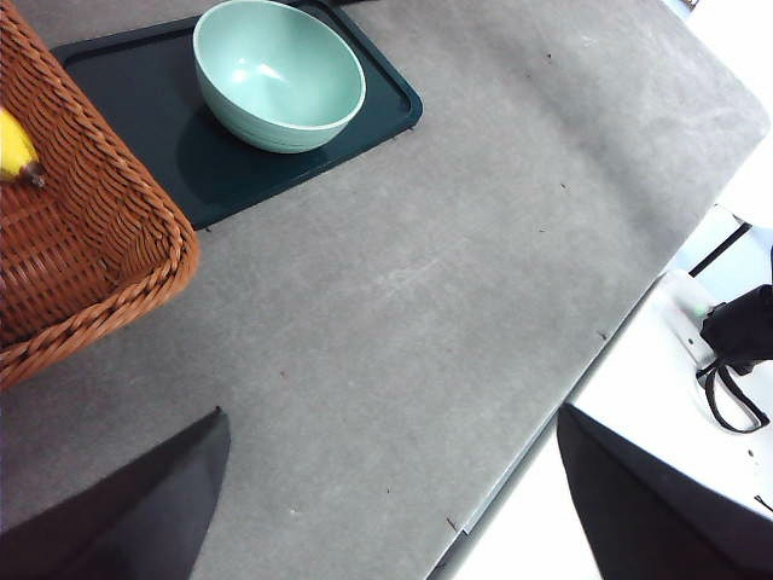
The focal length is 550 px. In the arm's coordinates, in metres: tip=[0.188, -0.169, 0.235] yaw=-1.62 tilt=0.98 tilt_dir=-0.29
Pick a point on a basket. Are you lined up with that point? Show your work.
Basket: pixel (98, 247)
Going straight down, the gripper lands at: (262, 555)
Offset right in the image ≈ -0.119 m
Offset up in the image ≈ 0.155 m
Image right, in the arm's axes = (cos(yaw), sin(yaw)) = (cos(-1.62), sin(-1.62)) = (-0.049, -0.999)
Image up, in the arm's axes = (-sin(yaw), cos(yaw)) = (0.999, -0.049)
Move = offset right * image right + offset up * image up = -0.119 * (-0.049, -0.999) + 0.155 * (0.999, -0.049) = (0.161, 0.111) m
Target = tip + move = (0.188, -0.169) + (0.161, 0.111) = (0.349, -0.058) m
Length of the move = sqrt(0.161^2 + 0.111^2) = 0.196 m
Lined up (within 0.02 m)? 0.196 >= 0.02, so no
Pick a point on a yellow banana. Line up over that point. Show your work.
Yellow banana: pixel (19, 163)
Going straight down, the gripper lands at: (262, 555)
Offset right in the image ≈ -0.160 m
Offset up in the image ≈ 0.175 m
Image right, in the arm's axes = (cos(yaw), sin(yaw)) = (cos(-1.62), sin(-1.62)) = (-0.049, -0.999)
Image up, in the arm's axes = (-sin(yaw), cos(yaw)) = (0.999, -0.049)
Move = offset right * image right + offset up * image up = -0.160 * (-0.049, -0.999) + 0.175 * (0.999, -0.049) = (0.183, 0.151) m
Target = tip + move = (0.188, -0.169) + (0.183, 0.151) = (0.371, -0.018) m
Length of the move = sqrt(0.183^2 + 0.151^2) = 0.237 m
Already lined up (within 0.02 m)? 0.237 >= 0.02, so no
